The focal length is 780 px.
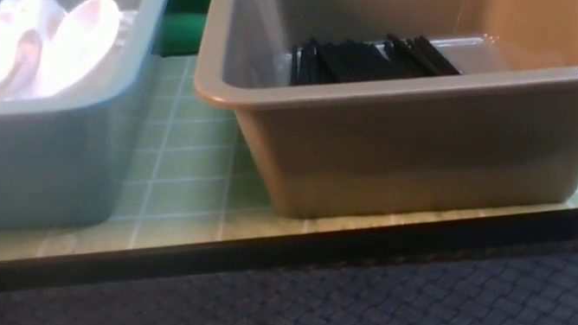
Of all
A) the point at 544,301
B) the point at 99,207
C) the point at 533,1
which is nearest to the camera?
the point at 544,301

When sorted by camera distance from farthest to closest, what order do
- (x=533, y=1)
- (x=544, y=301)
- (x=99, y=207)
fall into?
(x=533, y=1)
(x=99, y=207)
(x=544, y=301)

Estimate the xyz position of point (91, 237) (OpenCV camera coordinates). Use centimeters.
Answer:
(-11.1, 4.2, 44.6)

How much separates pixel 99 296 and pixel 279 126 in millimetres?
125

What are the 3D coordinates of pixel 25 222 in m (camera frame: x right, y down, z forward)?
(-0.150, 0.035, 0.455)

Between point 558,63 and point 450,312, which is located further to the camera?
point 558,63

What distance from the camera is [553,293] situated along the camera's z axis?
1.168 ft

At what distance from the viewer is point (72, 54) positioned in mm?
514

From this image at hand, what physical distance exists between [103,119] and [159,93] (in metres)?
0.204

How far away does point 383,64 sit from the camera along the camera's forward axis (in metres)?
0.585

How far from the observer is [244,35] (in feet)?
1.618

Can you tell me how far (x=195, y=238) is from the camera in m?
0.432

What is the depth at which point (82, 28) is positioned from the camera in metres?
0.525

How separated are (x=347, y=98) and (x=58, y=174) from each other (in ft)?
0.542

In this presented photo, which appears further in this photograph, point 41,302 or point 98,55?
point 98,55

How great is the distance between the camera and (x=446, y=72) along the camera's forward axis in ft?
1.830

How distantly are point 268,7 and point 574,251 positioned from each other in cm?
31.6

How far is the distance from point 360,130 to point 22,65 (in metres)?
0.230

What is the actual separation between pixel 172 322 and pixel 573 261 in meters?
0.195

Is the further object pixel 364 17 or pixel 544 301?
pixel 364 17

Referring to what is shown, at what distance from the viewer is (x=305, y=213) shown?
1.429 feet

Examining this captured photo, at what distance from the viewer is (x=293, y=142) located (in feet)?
1.297

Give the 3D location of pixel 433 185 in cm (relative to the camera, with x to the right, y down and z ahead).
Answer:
(7.7, 1.2, 41.7)
